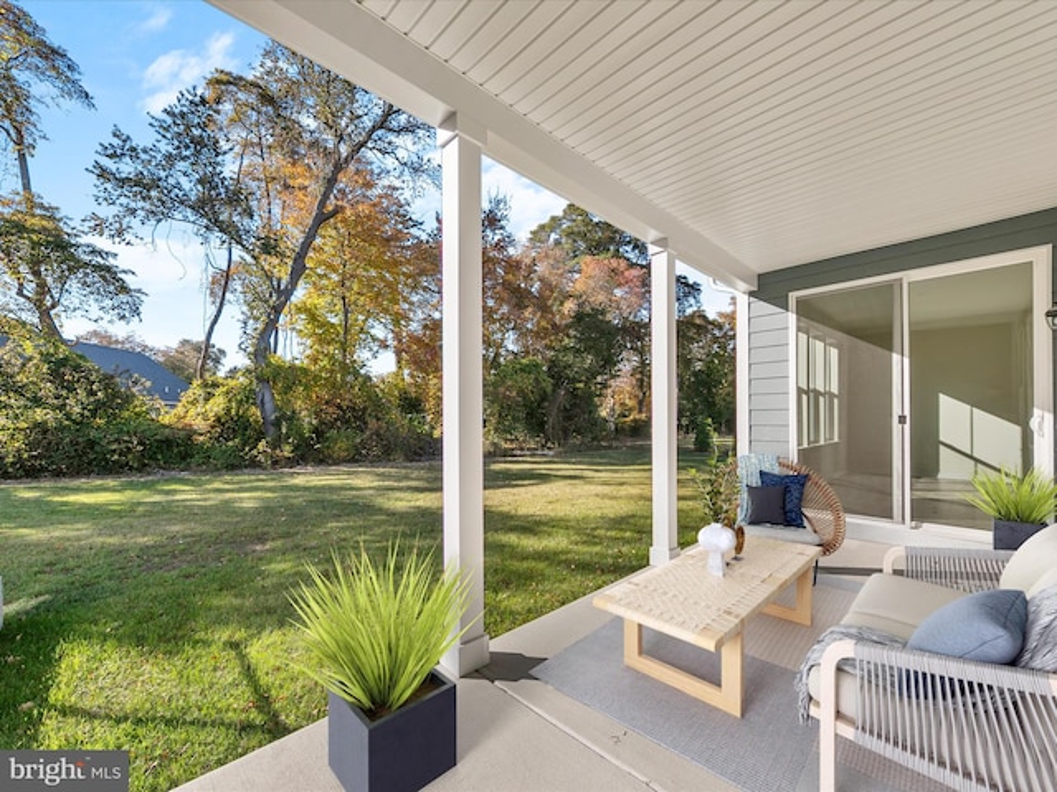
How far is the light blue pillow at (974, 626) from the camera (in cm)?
135.4
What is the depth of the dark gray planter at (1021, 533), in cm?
282.0
